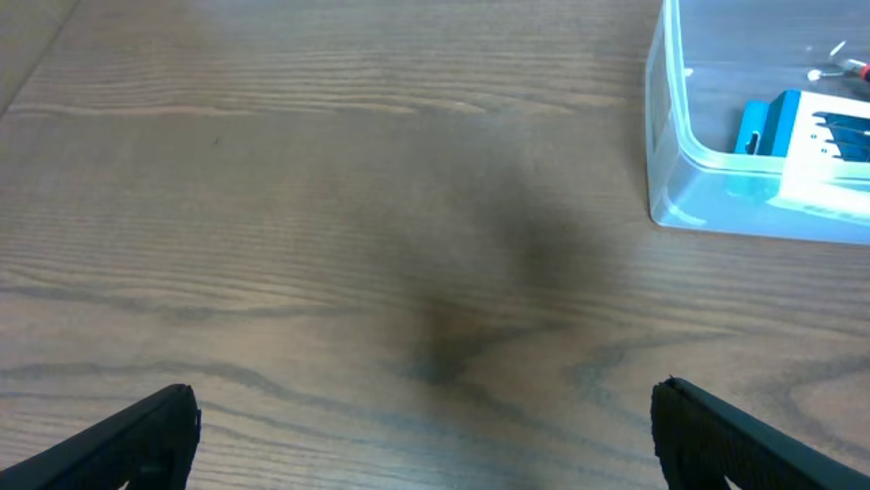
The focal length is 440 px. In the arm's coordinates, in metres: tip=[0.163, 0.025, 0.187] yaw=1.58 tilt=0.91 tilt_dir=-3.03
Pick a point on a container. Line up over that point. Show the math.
Container: pixel (668, 136)
Where the gripper would land: (475, 439)
Error right in the image ≈ 0.124 m
Error up in the image ≈ 0.165 m
Image right, in the arm's axes = (cos(yaw), sin(yaw)) = (cos(1.58), sin(1.58)) = (-0.009, 1.000)
Image up, in the arm's axes = (-sin(yaw), cos(yaw)) = (-1.000, -0.009)
Move = error right × image right + error up × image up = 0.124 × (-0.009, 1.000) + 0.165 × (-1.000, -0.009) = (-0.166, 0.123) m
Target = tip + move = (0.163, 0.025) + (-0.166, 0.123) = (-0.003, 0.148) m
Distance to move = √((-0.166)² + 0.123²) = 0.207 m
Already lined up (within 0.02 m)? 0.207 ≥ 0.02, so no
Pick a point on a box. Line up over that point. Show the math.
Box: pixel (816, 136)
Where the gripper would land: (475, 439)
Error right in the image ≈ 0.244 m
Error up in the image ≈ 0.193 m
Image right, in the arm's axes = (cos(yaw), sin(yaw)) = (cos(1.58), sin(1.58)) = (-0.009, 1.000)
Image up, in the arm's axes = (-sin(yaw), cos(yaw)) = (-1.000, -0.009)
Move = error right × image right + error up × image up = 0.244 × (-0.009, 1.000) + 0.193 × (-1.000, -0.009) = (-0.195, 0.242) m
Target = tip + move = (0.163, 0.025) + (-0.195, 0.242) = (-0.032, 0.267) m
Distance to move = √((-0.195)² + 0.242²) = 0.311 m
Already lined up (within 0.02 m)? 0.311 ≥ 0.02, so no
